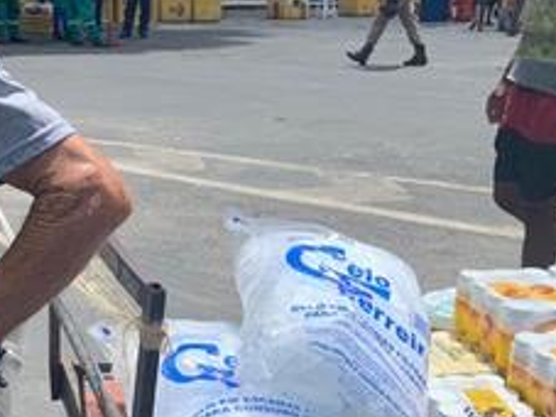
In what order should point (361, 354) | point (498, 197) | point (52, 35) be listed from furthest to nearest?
1. point (52, 35)
2. point (498, 197)
3. point (361, 354)

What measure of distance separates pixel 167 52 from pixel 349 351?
14489mm

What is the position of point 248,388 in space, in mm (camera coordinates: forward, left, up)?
(2256, 60, -361)

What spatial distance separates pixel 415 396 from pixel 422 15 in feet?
80.9

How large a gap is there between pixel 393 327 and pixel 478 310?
0.56 meters

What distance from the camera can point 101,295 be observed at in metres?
2.31

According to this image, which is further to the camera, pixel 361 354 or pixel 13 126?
pixel 361 354

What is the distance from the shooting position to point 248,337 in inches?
90.7

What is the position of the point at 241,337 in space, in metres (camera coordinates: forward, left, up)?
(2.39, 0.08, -0.27)

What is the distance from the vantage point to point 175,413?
89.1 inches

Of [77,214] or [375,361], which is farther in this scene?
[375,361]

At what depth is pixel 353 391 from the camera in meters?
2.19

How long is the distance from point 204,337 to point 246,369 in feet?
0.95

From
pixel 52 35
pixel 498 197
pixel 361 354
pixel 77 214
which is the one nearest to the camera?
pixel 77 214

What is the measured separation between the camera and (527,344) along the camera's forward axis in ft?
8.20

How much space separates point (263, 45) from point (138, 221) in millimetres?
12245

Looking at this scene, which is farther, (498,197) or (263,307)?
(498,197)

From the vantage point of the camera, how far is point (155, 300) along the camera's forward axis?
5.95 ft

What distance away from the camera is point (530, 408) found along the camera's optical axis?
244cm

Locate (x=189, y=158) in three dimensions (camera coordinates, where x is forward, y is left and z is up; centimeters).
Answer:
(835, 66, 37)

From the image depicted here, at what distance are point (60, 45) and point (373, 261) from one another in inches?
598

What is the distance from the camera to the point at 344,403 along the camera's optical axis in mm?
2192

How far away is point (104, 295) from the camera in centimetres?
229
